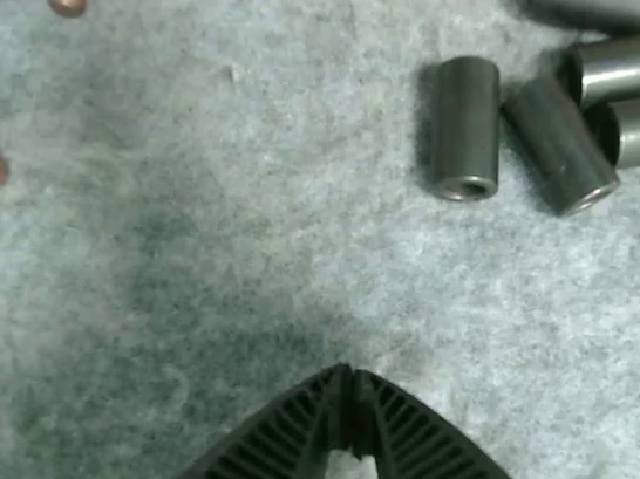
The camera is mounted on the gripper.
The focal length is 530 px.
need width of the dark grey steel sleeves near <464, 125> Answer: Side to side, the width of the dark grey steel sleeves near <464, 125> is about 1.8 cm.
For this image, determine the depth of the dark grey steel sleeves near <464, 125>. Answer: Looking through the camera, the dark grey steel sleeves near <464, 125> is about 13.3 cm away.
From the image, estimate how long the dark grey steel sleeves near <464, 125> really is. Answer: Measured along its longest side, the dark grey steel sleeves near <464, 125> is about 3.6 cm.
